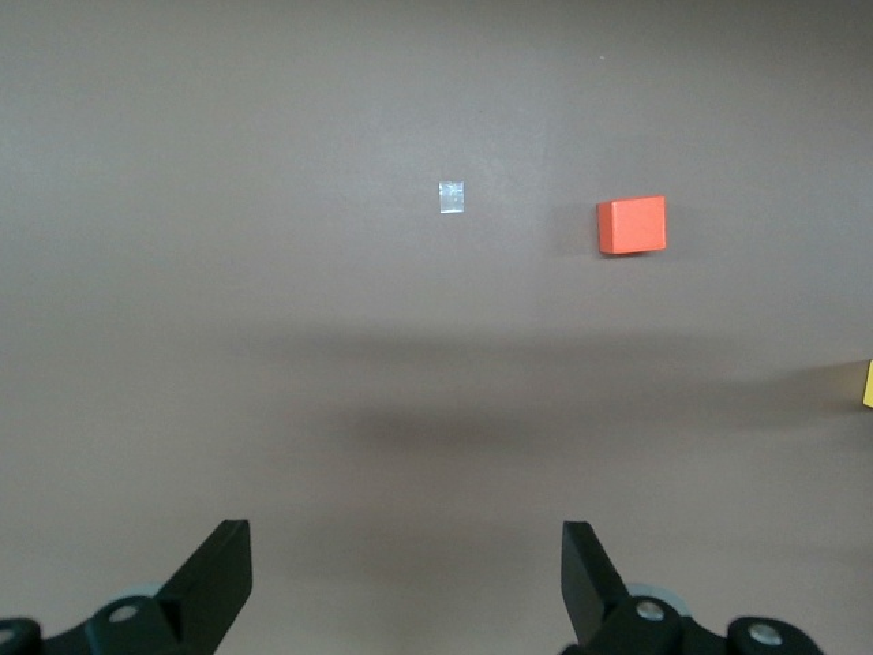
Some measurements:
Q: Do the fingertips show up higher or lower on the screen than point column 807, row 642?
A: higher
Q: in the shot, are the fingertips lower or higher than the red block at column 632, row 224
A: lower
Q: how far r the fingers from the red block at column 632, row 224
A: approximately 40.1 cm
